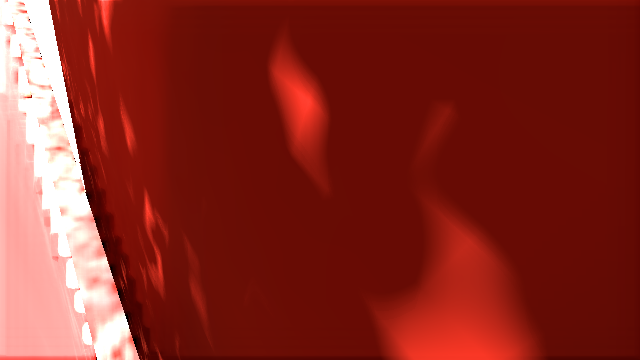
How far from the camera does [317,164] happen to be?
0.077m

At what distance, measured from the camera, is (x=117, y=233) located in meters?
0.443

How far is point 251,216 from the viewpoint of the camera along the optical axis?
11.1 cm

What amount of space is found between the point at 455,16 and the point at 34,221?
0.514 feet

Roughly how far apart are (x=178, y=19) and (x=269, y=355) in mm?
144

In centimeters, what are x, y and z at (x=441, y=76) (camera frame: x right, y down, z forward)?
(2.0, -1.7, 5.0)

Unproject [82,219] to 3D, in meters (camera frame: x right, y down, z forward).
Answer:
(-0.602, 0.100, 0.762)

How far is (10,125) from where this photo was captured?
12.2 centimetres

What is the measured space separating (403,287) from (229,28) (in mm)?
92

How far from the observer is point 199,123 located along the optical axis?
0.130 meters

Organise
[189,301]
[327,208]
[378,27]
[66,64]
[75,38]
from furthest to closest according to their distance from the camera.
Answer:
1. [66,64]
2. [75,38]
3. [189,301]
4. [327,208]
5. [378,27]

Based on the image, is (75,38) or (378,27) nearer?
(378,27)

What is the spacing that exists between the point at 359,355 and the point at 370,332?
10 mm

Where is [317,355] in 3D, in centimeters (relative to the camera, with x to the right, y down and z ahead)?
(-0.1, 5.6, 9.5)

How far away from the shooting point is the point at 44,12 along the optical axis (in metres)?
0.665

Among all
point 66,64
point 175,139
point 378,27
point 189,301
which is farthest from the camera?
point 66,64

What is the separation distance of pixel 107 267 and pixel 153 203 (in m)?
0.618

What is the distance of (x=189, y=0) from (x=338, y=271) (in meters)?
0.113

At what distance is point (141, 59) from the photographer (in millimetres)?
177

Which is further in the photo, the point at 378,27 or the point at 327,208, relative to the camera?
the point at 327,208

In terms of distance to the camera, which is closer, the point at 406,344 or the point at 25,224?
the point at 406,344

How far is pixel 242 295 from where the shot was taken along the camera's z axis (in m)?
0.132

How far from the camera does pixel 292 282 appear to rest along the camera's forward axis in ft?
0.322
